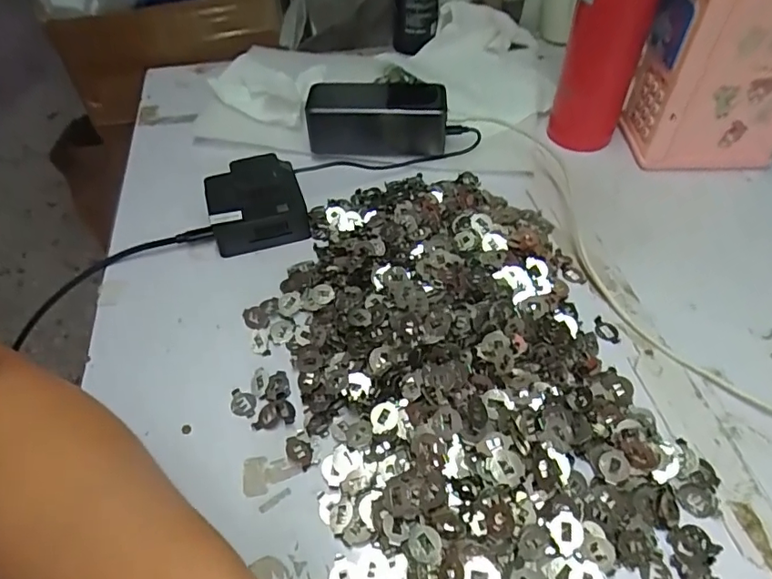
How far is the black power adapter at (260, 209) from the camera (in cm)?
43.8
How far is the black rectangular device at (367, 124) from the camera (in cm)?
49.7
